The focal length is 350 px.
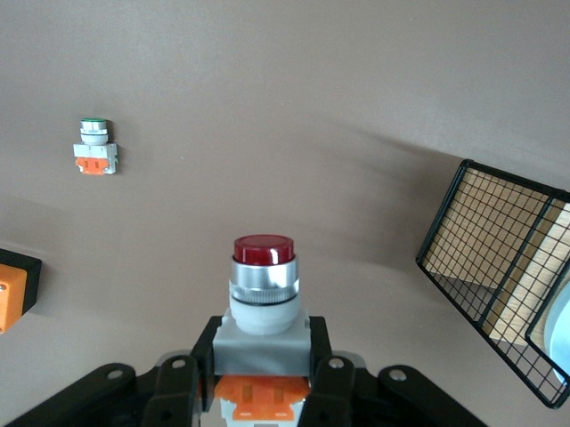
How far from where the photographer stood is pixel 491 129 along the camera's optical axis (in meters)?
0.434

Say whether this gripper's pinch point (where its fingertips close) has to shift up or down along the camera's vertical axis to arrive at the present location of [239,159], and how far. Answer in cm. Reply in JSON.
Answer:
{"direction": "up", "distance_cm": 13.4}

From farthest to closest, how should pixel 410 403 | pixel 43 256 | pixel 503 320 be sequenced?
pixel 43 256 → pixel 503 320 → pixel 410 403

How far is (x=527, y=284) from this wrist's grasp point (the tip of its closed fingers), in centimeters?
28.3

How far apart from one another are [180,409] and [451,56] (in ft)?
1.485

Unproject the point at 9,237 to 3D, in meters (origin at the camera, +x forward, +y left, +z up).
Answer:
(0.452, 0.368, -0.027)

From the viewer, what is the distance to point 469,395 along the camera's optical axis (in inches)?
23.05

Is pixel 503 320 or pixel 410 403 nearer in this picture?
pixel 410 403

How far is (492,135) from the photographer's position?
1.432ft

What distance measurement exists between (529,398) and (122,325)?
2.257 feet

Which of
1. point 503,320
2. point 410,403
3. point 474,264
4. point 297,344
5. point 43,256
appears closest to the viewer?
point 410,403

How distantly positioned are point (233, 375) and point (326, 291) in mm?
383

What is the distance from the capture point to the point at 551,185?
46.2 centimetres

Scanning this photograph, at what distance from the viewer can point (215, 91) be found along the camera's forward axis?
15.88 inches

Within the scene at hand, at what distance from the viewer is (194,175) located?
1.430ft

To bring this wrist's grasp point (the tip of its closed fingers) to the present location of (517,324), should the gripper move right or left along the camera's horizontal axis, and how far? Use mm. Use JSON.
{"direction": "right", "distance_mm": 226}

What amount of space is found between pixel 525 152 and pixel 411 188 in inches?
5.99

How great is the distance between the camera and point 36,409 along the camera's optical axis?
0.304 ft

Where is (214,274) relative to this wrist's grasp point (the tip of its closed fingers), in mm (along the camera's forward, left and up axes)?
(321, 93, -18)

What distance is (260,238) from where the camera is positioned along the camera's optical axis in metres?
0.142

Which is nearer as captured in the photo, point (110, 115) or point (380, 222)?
point (110, 115)

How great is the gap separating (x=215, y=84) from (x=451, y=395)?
0.614 metres

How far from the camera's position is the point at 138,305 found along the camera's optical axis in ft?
1.628

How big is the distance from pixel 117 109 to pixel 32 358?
0.406 m

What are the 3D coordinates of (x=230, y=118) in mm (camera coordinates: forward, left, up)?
(415, 69, 119)

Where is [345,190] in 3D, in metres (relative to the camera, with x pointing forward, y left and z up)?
(0.453, -0.075, 0.035)

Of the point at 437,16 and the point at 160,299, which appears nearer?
the point at 437,16
